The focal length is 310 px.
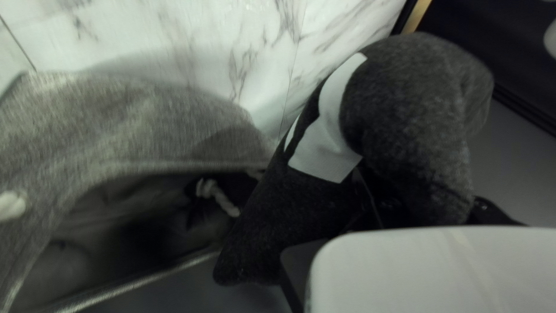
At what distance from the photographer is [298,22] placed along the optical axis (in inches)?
16.89

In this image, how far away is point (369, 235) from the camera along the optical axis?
0.08 metres

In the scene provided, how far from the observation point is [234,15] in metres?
0.34

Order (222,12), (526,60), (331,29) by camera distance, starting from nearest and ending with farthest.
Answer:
1. (222,12)
2. (331,29)
3. (526,60)

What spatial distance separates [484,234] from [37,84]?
292 mm

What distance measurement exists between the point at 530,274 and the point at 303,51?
0.47 meters

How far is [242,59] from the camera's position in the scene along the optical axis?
1.307 ft

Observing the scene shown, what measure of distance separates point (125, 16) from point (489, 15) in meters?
0.78

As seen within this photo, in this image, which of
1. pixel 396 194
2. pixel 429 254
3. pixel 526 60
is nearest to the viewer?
pixel 429 254

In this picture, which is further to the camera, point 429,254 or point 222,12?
point 222,12

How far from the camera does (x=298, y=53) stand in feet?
1.60

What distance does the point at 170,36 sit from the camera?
297 millimetres

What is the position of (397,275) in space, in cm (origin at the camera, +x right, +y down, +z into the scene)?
(2.7, 2.6, 6.6)

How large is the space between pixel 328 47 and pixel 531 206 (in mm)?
590

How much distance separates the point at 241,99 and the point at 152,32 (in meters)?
0.20

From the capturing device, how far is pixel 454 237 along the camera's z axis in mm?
75

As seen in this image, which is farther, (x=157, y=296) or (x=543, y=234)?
(x=157, y=296)

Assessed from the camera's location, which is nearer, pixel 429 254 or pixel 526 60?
pixel 429 254

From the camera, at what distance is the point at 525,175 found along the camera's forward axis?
2.367 feet

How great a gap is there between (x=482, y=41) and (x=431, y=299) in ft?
2.88

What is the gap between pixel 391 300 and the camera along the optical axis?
62mm

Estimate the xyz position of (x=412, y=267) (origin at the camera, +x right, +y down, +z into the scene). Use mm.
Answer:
(31, 25, 68)

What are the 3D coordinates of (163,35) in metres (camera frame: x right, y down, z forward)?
(-0.103, -0.115, 0.290)
